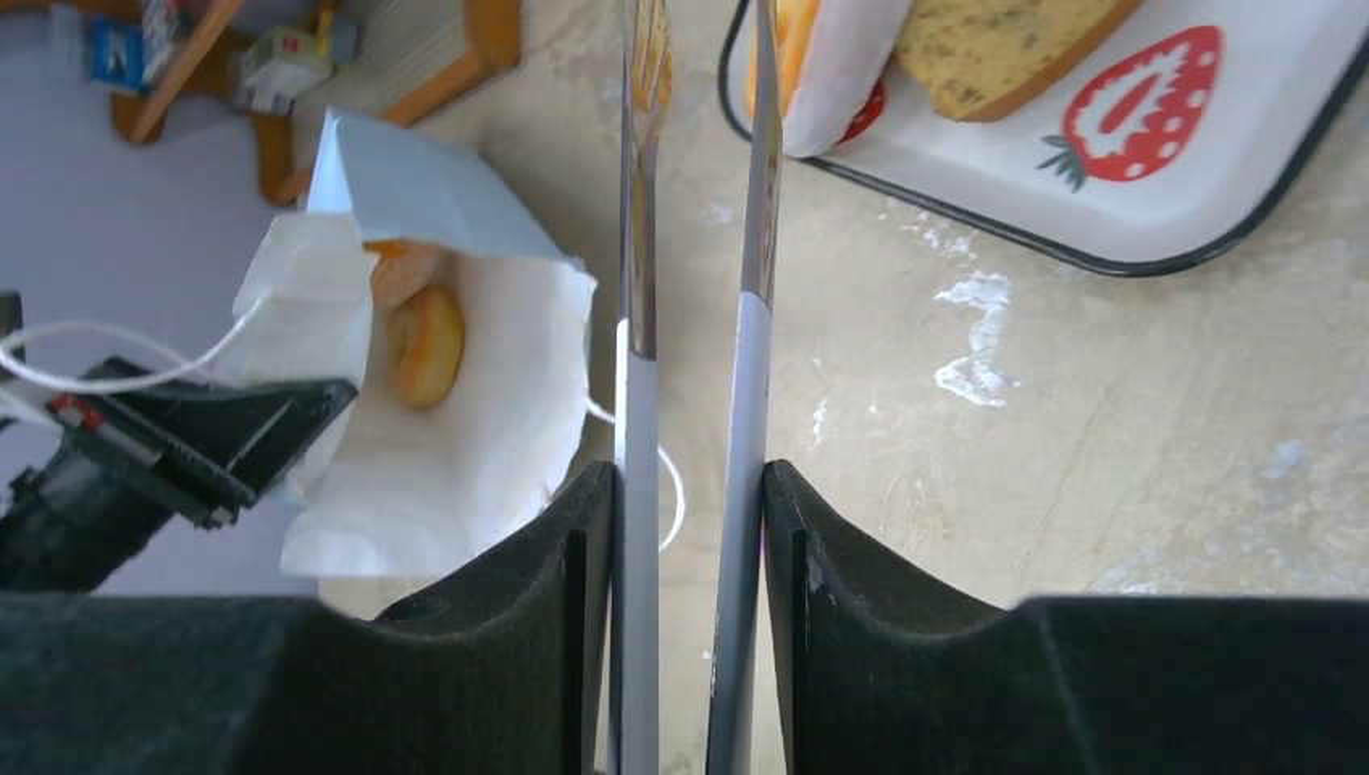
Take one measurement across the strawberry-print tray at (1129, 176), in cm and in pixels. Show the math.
Real span: about 17.7 cm
Edge pixels: (848, 138), (1321, 138)
Apparent span = 1321 - 848 = 473 px
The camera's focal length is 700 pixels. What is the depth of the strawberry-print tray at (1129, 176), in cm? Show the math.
Depth = focal length * real span / apparent span = 700 * 17.7 / 473 = 26.2 cm
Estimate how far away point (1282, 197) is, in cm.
22.6
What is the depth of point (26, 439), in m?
0.651
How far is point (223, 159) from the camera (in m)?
0.795
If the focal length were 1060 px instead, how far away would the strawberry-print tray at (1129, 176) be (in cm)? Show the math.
Depth = focal length * real span / apparent span = 1060 * 17.7 / 473 = 39.7 cm
